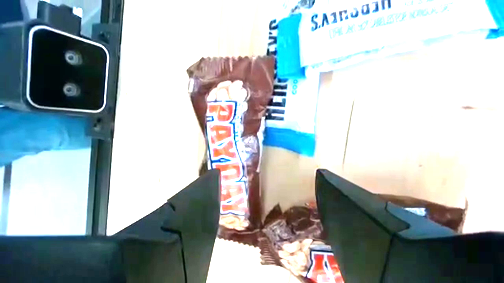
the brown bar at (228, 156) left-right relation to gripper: left
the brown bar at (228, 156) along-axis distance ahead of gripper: 14 millimetres
